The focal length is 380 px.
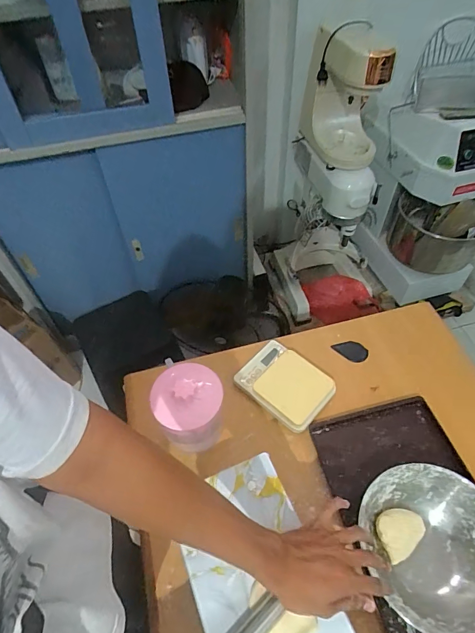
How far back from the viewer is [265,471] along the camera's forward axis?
555mm

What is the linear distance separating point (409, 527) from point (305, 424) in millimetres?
229

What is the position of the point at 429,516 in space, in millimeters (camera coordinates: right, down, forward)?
(311, 325, 614)

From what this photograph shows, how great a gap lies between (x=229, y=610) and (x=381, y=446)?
396 millimetres

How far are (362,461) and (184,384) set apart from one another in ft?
1.166

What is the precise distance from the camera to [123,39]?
3.411 ft

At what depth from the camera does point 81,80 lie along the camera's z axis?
3.324ft

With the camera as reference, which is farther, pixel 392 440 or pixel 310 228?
pixel 310 228

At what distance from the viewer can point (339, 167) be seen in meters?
1.321

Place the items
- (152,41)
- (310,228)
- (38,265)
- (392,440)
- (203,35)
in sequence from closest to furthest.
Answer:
(392,440), (152,41), (203,35), (38,265), (310,228)

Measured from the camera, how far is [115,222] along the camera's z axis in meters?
1.295

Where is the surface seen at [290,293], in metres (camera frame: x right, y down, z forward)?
(0.238, -0.102, 1.698)

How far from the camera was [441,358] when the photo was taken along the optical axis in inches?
30.96

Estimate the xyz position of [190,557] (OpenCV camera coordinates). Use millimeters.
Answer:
(-61, 314, 494)

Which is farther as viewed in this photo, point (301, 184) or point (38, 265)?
point (301, 184)

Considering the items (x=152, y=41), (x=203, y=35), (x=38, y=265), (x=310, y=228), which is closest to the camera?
(x=152, y=41)

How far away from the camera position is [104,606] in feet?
1.419

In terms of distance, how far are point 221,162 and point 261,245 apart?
790 millimetres

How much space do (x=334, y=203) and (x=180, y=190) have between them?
1.873 ft

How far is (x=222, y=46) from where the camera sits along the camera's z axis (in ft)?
3.695

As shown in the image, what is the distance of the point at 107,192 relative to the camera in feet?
3.924

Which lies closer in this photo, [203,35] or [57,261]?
[203,35]

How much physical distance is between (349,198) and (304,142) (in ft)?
1.032
